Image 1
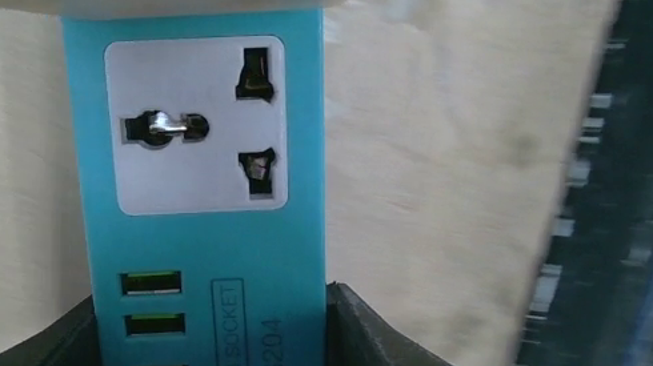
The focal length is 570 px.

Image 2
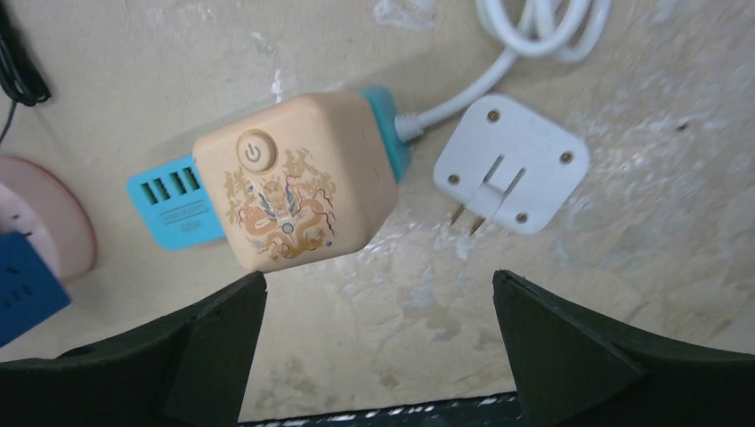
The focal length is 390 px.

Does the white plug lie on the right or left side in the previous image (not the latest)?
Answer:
left
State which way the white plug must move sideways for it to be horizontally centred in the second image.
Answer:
left
